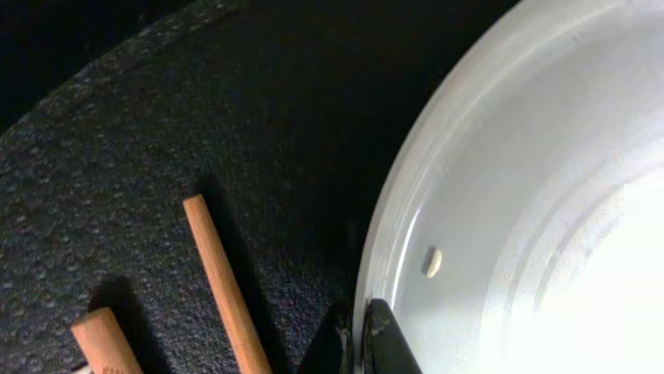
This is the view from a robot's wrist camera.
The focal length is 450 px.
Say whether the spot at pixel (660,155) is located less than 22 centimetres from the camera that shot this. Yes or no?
Yes
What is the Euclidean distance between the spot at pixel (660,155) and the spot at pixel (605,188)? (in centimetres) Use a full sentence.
The estimated distance from the spot at pixel (605,188) to the spot at pixel (660,155) is 1.5 centimetres.
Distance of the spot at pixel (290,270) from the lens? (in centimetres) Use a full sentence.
The spot at pixel (290,270) appears at a camera distance of 10.2 centimetres.
